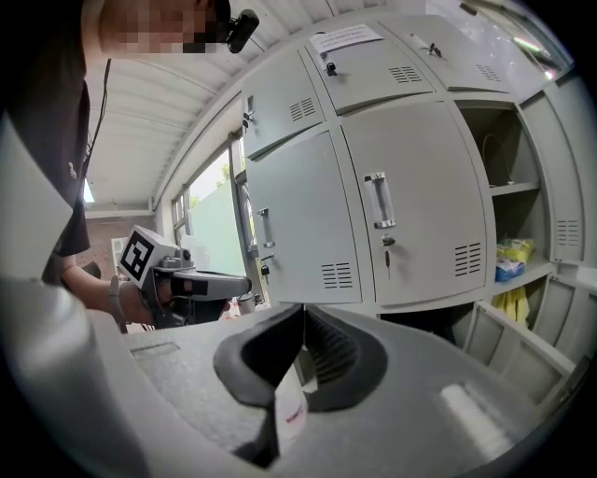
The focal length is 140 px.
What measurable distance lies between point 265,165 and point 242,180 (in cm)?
128.6

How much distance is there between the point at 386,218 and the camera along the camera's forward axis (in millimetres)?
251

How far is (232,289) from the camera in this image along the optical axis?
0.508 ft

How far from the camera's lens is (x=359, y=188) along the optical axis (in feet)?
0.940

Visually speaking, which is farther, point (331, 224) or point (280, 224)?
point (280, 224)

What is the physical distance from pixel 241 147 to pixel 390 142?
190.7 cm

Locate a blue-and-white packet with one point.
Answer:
(508, 267)

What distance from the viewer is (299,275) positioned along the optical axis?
1.186 feet

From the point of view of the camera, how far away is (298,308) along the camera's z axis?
9.5cm

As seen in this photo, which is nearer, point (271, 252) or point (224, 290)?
point (224, 290)

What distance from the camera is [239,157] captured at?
5.142 feet

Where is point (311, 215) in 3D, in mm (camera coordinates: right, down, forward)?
(24, -50, 336)

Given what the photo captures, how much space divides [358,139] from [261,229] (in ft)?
1.116

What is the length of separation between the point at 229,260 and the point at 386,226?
78.55 inches

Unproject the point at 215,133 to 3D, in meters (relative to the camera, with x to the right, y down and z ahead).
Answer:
(-1.139, -1.362, 1.447)

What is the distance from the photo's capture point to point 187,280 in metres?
0.137

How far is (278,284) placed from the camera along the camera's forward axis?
1.291ft

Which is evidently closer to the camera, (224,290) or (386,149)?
(224,290)
